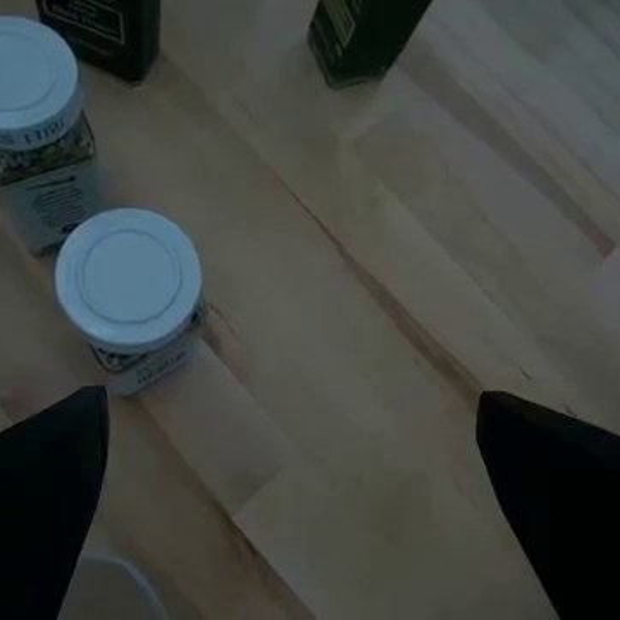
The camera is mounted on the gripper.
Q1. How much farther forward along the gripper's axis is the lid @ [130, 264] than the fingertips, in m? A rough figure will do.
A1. 0.07 meters

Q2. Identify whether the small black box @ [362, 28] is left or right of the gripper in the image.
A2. right

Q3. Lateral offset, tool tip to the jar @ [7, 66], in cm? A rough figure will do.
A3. 9 centimeters to the left

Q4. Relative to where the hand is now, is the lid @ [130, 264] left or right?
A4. left

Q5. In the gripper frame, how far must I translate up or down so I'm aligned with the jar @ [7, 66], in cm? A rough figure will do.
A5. 7 centimeters up

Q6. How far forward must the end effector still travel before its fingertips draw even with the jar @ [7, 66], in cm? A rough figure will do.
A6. 10 centimeters

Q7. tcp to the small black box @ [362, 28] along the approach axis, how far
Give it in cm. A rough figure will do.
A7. 22 centimeters

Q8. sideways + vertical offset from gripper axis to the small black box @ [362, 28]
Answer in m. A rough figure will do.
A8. 0.05 meters to the right and 0.09 meters up

